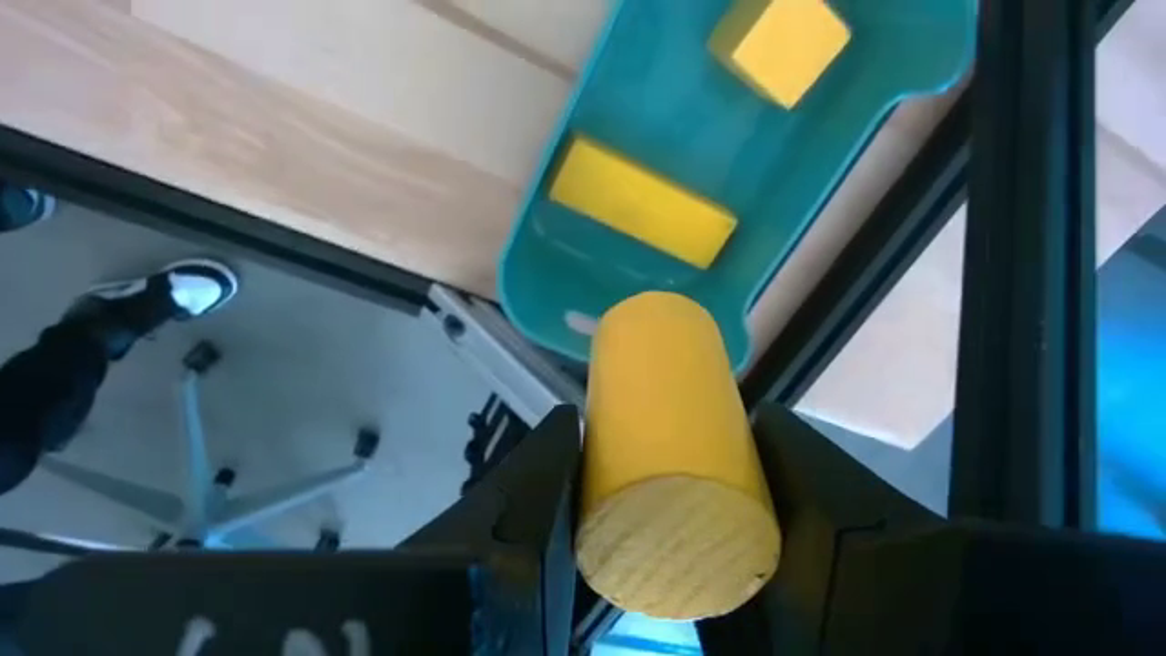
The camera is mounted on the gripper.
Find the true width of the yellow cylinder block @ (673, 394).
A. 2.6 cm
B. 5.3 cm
A.

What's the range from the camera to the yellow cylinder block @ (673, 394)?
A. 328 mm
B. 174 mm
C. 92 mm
C.

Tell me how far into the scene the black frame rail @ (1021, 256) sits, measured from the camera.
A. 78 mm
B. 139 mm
B.

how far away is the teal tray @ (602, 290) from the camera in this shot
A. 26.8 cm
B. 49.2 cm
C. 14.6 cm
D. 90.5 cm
A.

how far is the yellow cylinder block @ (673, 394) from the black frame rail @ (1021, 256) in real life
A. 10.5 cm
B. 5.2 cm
A.

